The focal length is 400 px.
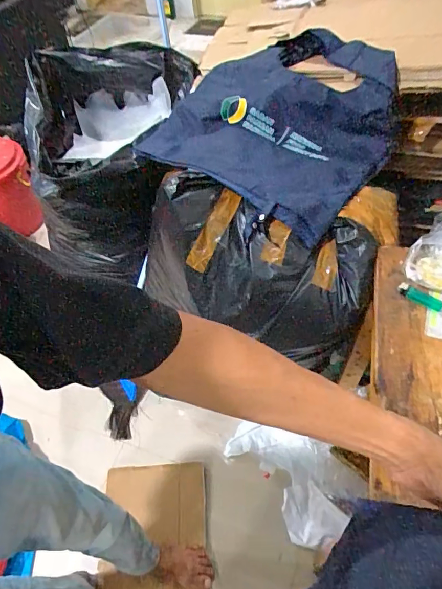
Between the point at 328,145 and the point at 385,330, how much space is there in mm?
542

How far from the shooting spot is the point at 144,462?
1.279m

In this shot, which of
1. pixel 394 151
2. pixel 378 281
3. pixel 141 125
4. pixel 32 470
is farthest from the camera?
pixel 141 125

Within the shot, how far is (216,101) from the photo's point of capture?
1.040 m

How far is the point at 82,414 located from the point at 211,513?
54.9 centimetres

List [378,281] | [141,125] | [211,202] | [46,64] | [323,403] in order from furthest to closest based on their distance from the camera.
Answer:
[141,125] → [46,64] → [211,202] → [378,281] → [323,403]

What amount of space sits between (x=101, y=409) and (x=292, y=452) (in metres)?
0.671

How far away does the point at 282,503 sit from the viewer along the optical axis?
1.181 metres

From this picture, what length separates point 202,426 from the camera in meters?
1.358

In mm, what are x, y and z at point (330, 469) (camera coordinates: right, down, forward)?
(317, 508, 1163)

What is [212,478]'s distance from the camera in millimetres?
1250

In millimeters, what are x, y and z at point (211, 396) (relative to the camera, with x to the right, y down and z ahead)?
(-8, 86, 336)

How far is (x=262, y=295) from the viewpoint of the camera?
84.5 centimetres

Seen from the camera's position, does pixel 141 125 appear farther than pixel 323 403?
Yes

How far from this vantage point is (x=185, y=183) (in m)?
0.872

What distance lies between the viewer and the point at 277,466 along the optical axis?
1234 millimetres

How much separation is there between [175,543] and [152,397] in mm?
460

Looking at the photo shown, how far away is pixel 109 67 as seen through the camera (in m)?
1.285

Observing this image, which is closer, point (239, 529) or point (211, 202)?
point (211, 202)

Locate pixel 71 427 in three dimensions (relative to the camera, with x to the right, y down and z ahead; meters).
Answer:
(-0.510, 0.456, 1.370)

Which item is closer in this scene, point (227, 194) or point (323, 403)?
point (323, 403)

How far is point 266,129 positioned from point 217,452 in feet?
3.203

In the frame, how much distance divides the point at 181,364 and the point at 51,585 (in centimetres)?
92.3
